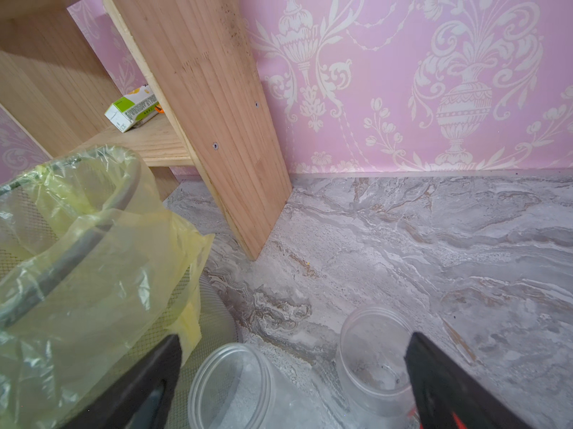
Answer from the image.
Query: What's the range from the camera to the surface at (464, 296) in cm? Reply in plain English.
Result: The camera's distance to the surface at (464, 296) comes out to 31.7 centimeters.
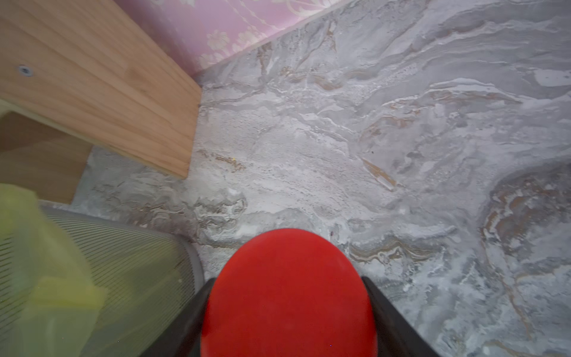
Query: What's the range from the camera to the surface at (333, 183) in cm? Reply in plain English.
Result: The camera's distance to the surface at (333, 183) comes out to 25.7 centimeters.
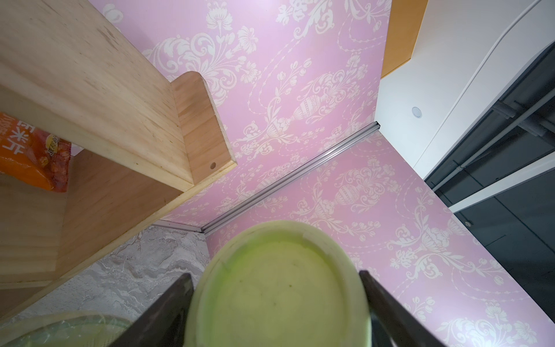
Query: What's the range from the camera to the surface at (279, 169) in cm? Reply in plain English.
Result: The camera's distance to the surface at (279, 169) comes out to 86.2 centimeters.
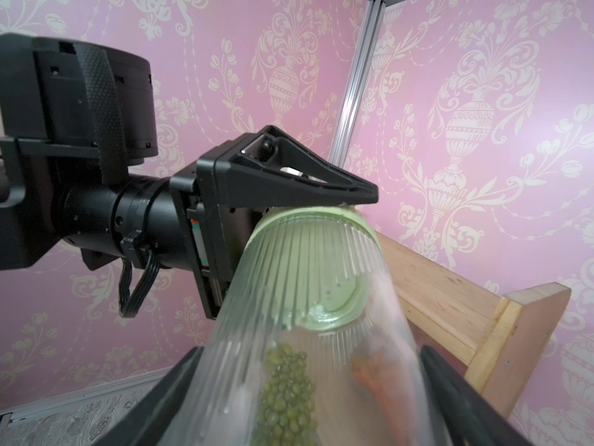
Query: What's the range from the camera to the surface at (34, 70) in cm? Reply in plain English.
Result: The camera's distance to the surface at (34, 70) comes out to 13.5 centimeters.
